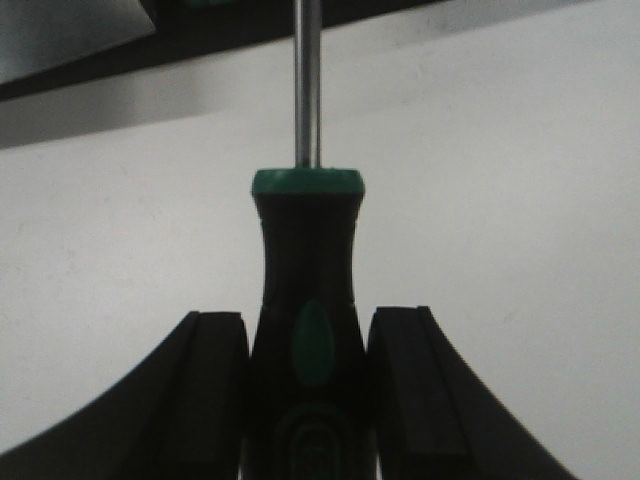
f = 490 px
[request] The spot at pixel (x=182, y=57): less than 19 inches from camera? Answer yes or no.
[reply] no
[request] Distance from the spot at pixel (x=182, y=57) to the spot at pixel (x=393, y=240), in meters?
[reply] roughly 0.370 meters
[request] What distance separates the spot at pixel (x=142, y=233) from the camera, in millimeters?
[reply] roughly 514 millimeters
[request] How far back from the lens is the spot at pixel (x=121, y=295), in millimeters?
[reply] roughly 479 millimeters
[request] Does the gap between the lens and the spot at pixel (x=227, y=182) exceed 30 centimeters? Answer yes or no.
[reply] yes
